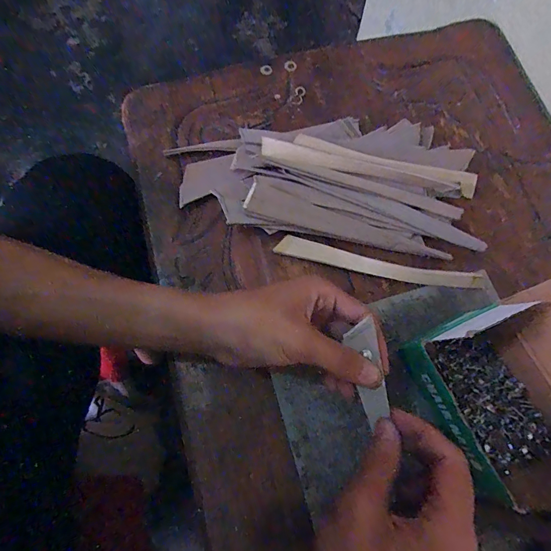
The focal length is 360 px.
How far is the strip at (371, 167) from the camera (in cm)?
34.7
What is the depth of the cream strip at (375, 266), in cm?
32.5
